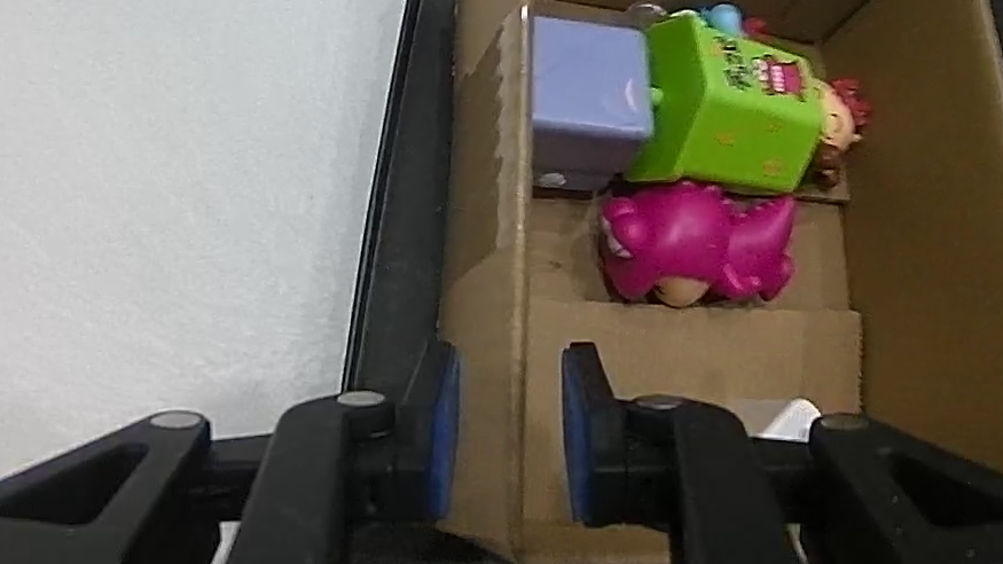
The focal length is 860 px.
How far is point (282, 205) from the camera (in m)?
0.261
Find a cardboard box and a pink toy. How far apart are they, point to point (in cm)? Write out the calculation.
Cardboard box: pixel (904, 84), depth ≈ 26.8 cm
Pink toy: pixel (692, 239), depth ≈ 24.7 cm
Difference across the image ≈ 9.4 cm
Depth difference = 26.8 − 24.7 = 2.1 cm
Distance = √(difference across the image² + depth difference²) = √(9.4² + 2.1²) = 9.6 cm
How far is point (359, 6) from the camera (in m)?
0.294
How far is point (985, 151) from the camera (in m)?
0.227
